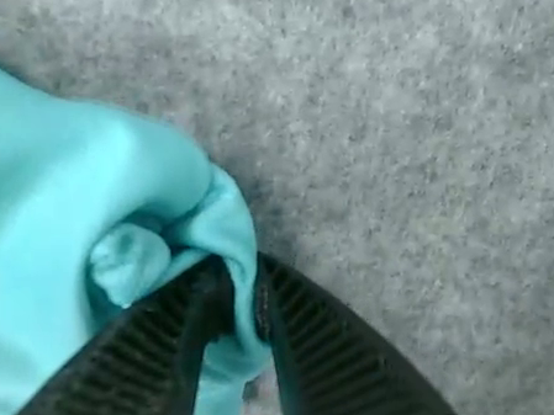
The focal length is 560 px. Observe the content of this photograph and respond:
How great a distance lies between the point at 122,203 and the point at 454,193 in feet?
0.26

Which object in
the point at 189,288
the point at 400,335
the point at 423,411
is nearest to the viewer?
the point at 423,411

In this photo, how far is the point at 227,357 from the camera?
0.421ft

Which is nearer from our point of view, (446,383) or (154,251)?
(154,251)

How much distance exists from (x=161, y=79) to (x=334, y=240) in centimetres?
5.7

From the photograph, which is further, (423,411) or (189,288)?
(189,288)

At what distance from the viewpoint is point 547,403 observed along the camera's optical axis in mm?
149

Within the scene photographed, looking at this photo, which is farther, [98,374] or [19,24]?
[19,24]

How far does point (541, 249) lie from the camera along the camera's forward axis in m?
0.14

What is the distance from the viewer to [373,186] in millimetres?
137

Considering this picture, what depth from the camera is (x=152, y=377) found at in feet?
0.31

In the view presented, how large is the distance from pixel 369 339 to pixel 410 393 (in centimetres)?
1.4

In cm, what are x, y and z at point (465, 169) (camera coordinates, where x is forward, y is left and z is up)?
(13.8, -4.7, 0.9)

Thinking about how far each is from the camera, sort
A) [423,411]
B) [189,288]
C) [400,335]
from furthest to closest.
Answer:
[400,335]
[189,288]
[423,411]

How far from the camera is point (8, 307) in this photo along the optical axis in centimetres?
12.4

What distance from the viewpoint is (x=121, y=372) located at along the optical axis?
0.09 meters

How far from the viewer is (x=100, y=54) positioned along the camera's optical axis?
130 millimetres

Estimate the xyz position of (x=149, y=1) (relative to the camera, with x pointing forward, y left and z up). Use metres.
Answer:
(0.128, 0.029, 0.047)

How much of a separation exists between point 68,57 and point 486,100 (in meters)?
0.10

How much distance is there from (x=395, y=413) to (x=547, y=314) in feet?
0.26

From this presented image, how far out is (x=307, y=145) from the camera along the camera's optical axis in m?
0.14

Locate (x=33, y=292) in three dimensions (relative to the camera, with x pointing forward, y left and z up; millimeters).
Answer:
(122, 52, -18)

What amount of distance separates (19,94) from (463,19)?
103mm
